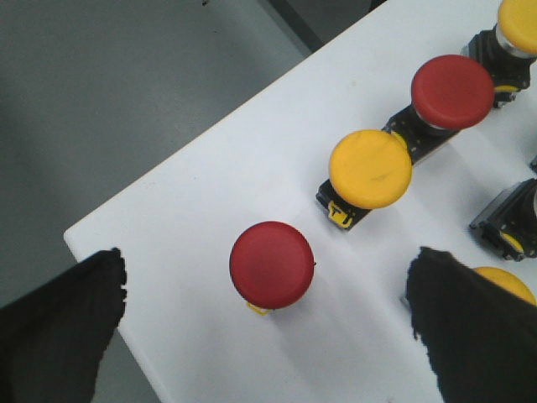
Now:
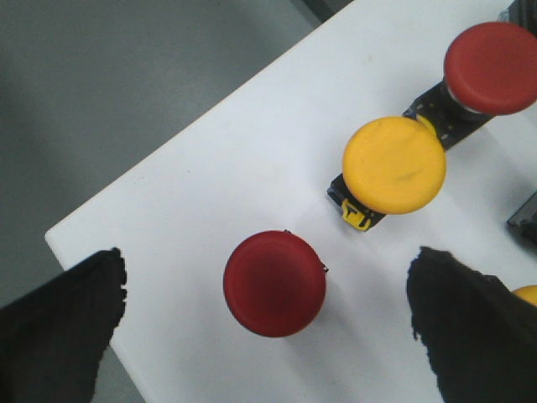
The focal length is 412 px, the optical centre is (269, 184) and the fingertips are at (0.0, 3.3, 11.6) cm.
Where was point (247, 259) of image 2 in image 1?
[250, 244]
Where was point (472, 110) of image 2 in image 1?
[435, 126]
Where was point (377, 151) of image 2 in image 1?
[357, 156]
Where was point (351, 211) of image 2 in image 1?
[336, 211]
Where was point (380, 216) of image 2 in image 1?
[360, 214]
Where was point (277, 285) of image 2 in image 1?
[275, 265]
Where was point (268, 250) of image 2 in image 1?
[267, 237]
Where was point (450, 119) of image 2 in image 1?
[418, 134]
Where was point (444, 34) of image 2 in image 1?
[415, 65]
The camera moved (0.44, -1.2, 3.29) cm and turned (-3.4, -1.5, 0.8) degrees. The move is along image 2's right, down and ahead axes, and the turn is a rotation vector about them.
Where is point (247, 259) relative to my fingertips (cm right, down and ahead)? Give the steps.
In image 1: (250, 244)
Lens distortion: small
With the camera's turn undone = (250, 244) rotated by (3.4, 1.5, -0.8) degrees = (262, 219)
Disparity in y = 219 - 259 = -40 px
Pixels from centre = 219 - 184 = 35 px
Depth = (focal length * move down - pixels from centre * move ahead) / disparity = (412 * (-1.2) - 35 * 3.29) / (-40) = (-494.4 - 115.15) / (-40) = -609.55 / (-40) = 15.2 cm
Right of the camera = (x - centre x) * depth / focal length = (247 - 269) * 15.2 / 412 = -0.8 cm
Down from the camera = (y - centre y) * depth / focal length = (259 - 184) * 15.2 / 412 = 2.8 cm
Offset = (right, down, depth) - fingertips = (-0.8, 2.8, 15.2) - (0.0, 3.3, 11.6) = (-0.8, -0.5, 3.6) cm
Between the fingers? no
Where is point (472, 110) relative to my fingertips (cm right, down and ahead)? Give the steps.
In image 1: (435, 126)
Lens distortion: small
With the camera's turn undone = (435, 126) rotated by (3.4, 1.5, -0.8) degrees = (448, 98)
Disparity in x = 448 - 472 = -24 px
Pixels from centre = 448 - 269 = 179 px
Depth = (focal length * move right - pixels from centre * move ahead) / disparity = (412 * 0.44 - 179 * 3.29) / (-24) = (181.28 - 588.91) / (-24) = -407.63 / (-24) = 17.0 cm
Right of the camera = (x - centre x) * depth / focal length = (472 - 269) * 17.0 / 412 = 8.4 cm
Down from the camera = (y - centre y) * depth / focal length = (110 - 184) * 17.0 / 412 = -3.1 cm
Offset = (right, down, depth) - fingertips = (8.4, -3.1, 17.0) - (0.0, 3.3, 11.6) = (8.4, -6.4, 5.4) cm
Between the fingers? no
